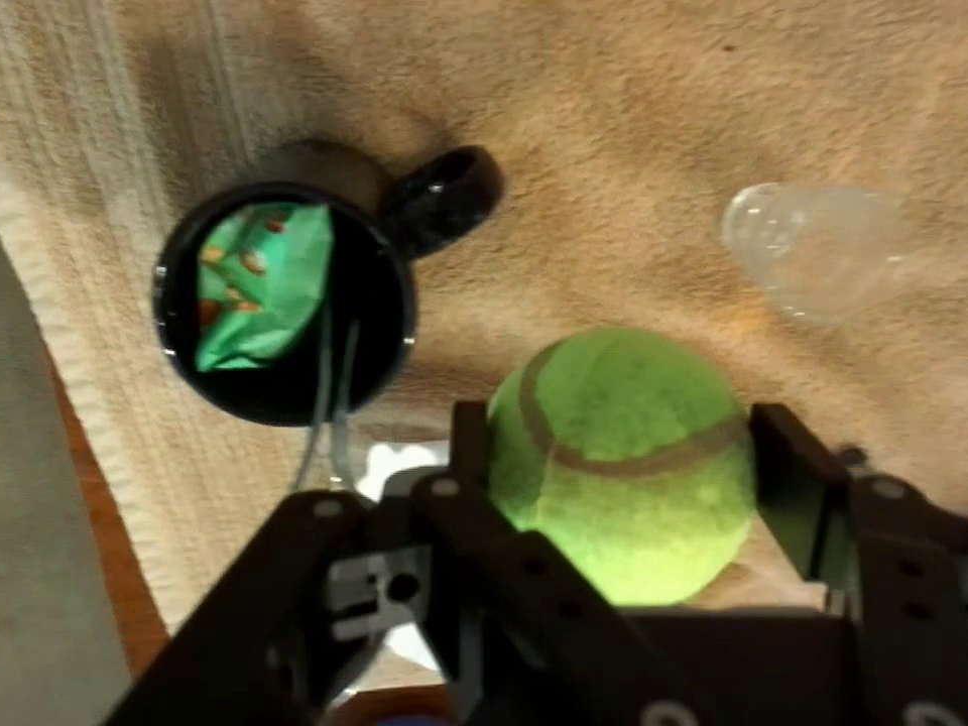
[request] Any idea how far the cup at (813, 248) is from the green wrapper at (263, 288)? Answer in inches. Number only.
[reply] 9
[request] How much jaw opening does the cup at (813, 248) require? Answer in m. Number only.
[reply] 0.08
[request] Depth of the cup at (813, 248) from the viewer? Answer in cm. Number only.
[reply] 33
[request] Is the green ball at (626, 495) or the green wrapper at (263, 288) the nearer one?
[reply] green ball
